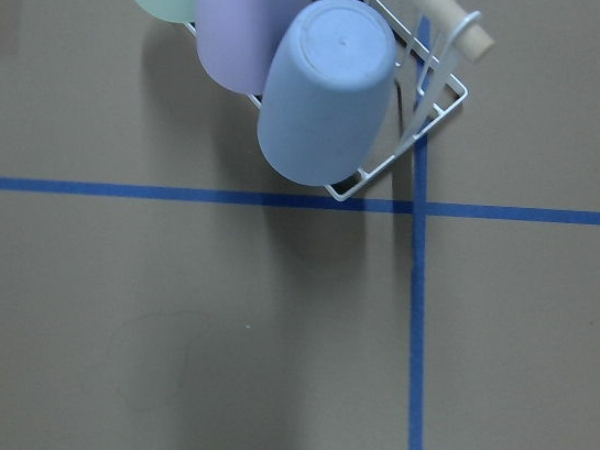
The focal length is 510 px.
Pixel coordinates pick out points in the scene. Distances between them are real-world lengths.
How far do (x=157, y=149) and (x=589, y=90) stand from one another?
34.7 centimetres

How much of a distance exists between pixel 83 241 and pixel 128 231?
3.6cm

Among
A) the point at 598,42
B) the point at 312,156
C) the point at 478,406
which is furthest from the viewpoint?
the point at 598,42

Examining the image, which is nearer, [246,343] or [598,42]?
[246,343]

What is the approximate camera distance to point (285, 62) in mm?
253

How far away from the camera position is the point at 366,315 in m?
0.38

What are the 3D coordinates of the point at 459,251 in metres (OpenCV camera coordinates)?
(0.121, 0.020, 0.388)

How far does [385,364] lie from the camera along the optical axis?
1.235 feet

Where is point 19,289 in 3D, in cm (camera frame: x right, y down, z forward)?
(-21.7, 5.0, 38.9)

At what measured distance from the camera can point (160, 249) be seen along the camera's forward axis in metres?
0.39

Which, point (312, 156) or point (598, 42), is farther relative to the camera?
point (598, 42)

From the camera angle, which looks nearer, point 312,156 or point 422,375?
point 312,156

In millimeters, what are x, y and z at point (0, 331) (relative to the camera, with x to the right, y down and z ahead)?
(-229, 82, 384)

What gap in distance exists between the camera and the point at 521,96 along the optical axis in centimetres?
40.5

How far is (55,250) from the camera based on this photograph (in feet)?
1.29

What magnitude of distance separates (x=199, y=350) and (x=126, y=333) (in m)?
0.06

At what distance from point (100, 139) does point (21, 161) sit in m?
0.07

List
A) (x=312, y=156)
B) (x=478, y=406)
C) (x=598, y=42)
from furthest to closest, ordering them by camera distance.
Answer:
1. (x=598, y=42)
2. (x=478, y=406)
3. (x=312, y=156)

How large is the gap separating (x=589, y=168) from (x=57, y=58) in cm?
43.8

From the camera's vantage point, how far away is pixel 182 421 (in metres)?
0.37

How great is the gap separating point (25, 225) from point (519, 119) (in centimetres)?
39.8

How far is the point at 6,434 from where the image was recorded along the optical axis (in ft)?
1.22

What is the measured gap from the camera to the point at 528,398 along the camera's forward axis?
37.1cm
